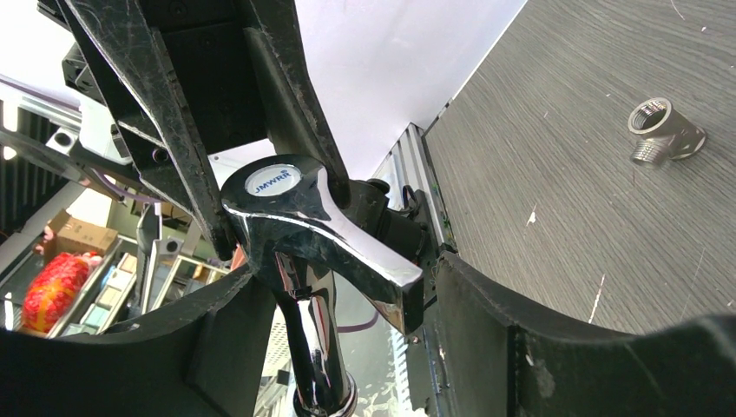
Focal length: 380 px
In the horizontal range covered by the chrome faucet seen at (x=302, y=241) and the threaded metal fitting, is the threaded metal fitting at the right or left end?
Answer:
right
To have a horizontal scan of the image reach the threaded metal fitting before the chrome faucet, should it begin at the left or right edge?
Answer:
right
In a depth image where larger numbers mean farther from the camera, which would have the larger value, the chrome faucet or the threaded metal fitting?
Answer:
the threaded metal fitting
